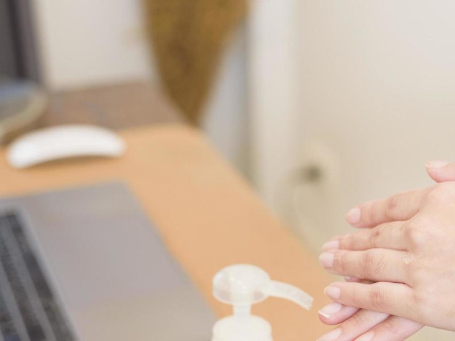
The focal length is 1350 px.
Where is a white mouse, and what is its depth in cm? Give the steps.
Position in the image: (64, 144)
Edge pixels: (6, 151), (121, 139)
Apparent size = √((121 - 6)² + (151 - 139)²) = 116 px
Physical size ≈ 10.5 cm
Depth = focal length × physical size / apparent size = 1350 × 10.5 / 116 = 122.2 cm
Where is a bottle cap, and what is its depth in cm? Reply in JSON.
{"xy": [245, 326], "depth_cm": 74.9}
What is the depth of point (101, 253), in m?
1.036
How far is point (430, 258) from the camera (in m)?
0.759
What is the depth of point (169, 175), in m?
1.202
